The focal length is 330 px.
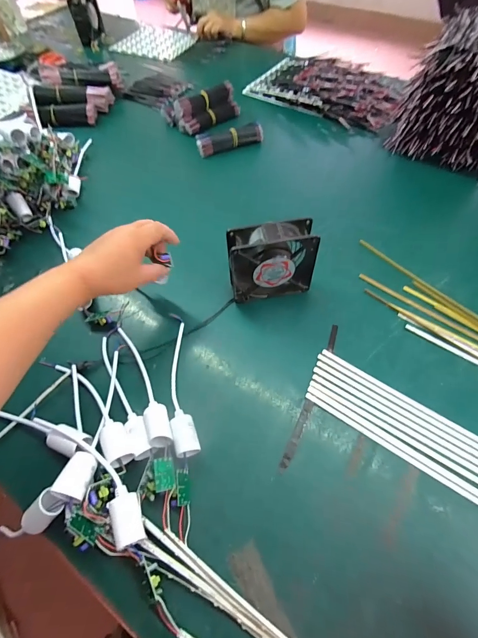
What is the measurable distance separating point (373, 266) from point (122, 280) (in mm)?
396

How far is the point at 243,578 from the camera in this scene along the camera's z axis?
33.5cm

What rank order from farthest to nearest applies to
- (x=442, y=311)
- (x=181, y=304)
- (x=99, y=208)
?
(x=181, y=304), (x=99, y=208), (x=442, y=311)

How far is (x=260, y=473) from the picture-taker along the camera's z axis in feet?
1.26

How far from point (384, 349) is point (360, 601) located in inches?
11.11

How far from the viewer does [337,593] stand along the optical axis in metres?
0.32

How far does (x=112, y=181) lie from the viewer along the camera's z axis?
72.8 cm

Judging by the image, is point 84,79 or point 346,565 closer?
point 346,565

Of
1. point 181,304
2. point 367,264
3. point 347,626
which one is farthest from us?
point 181,304

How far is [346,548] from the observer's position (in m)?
0.34

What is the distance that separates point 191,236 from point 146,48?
2.740 ft

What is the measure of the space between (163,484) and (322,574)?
18.4cm

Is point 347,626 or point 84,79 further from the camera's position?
point 84,79

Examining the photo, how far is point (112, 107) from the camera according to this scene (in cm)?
90.7

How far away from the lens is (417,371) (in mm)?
441

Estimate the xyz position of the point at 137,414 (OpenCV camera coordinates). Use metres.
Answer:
(-0.127, 0.120, 0.414)

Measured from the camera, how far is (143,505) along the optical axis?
0.37 metres

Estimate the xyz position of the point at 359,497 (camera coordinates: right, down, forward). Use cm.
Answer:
(13.2, 19.6, 36.2)

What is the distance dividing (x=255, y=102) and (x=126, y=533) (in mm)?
980

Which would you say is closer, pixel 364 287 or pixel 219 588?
pixel 219 588

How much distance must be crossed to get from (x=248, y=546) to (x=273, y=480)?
69 millimetres

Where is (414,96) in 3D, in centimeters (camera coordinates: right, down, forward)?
(35.1, -44.6, 65.9)

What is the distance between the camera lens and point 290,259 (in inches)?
17.81
